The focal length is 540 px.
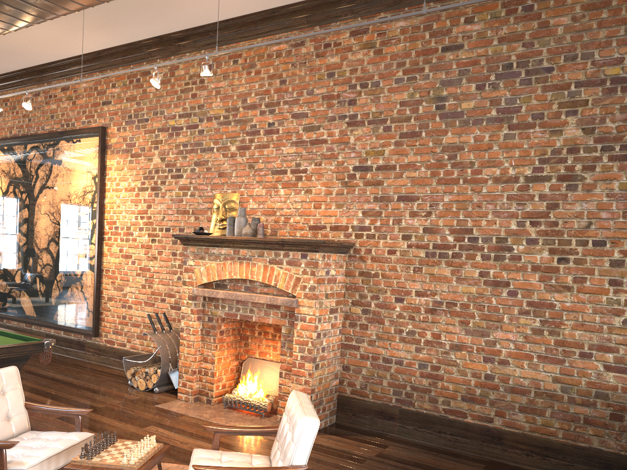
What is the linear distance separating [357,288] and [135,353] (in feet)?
11.6

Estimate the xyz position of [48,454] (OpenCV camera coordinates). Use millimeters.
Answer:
(-1627, 1346, 3235)

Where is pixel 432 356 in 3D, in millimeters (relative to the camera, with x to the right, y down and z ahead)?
(1135, 1154, 5109)

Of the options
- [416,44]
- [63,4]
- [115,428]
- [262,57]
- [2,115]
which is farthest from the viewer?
[2,115]

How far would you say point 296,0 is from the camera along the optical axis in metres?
5.93

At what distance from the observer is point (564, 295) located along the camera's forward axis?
454cm

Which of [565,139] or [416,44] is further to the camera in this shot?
[416,44]

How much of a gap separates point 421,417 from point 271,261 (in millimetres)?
2122

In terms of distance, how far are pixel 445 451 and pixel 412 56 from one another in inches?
148

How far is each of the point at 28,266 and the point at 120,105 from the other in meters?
3.13

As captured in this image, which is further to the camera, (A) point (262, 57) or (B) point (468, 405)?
(A) point (262, 57)

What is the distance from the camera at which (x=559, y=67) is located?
4701mm

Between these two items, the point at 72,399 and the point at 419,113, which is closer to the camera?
the point at 419,113

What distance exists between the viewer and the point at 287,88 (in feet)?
20.4

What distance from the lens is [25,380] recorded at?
6.62 m

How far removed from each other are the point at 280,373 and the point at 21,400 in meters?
2.46

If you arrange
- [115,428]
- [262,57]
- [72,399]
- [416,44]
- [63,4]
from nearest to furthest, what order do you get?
[63,4] < [115,428] < [416,44] < [72,399] < [262,57]

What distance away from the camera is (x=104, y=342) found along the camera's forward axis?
770 cm

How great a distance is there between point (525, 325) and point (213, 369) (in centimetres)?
331

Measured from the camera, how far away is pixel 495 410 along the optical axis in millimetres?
4766

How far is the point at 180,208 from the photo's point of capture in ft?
23.0

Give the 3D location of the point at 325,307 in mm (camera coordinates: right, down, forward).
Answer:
(115, 715, 5353)

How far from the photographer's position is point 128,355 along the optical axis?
24.3 feet
